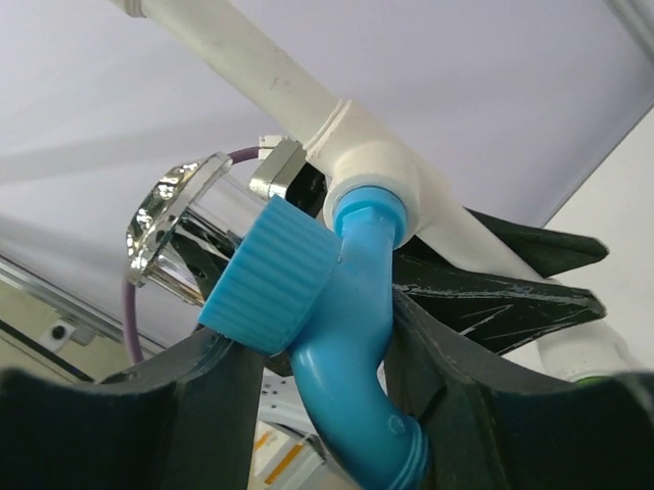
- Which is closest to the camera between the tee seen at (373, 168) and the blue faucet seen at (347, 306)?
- The blue faucet is the nearer one.
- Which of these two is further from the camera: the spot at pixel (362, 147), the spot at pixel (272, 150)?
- My answer is the spot at pixel (272, 150).
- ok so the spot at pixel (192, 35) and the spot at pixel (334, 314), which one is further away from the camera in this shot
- Looks like the spot at pixel (192, 35).
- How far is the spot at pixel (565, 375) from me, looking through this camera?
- I'd estimate 0.196 metres.
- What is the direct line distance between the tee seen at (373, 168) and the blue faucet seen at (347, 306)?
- I'd say 0.068 metres.
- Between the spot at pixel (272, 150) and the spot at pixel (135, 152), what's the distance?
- About 0.534 metres, straight-line.
